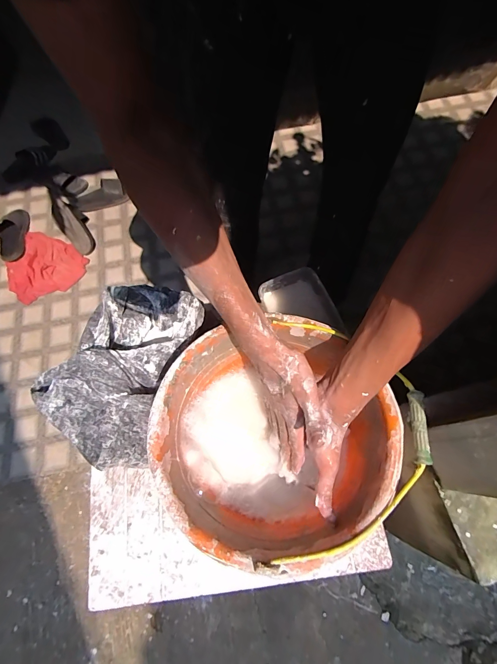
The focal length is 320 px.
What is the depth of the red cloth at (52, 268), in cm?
118.2
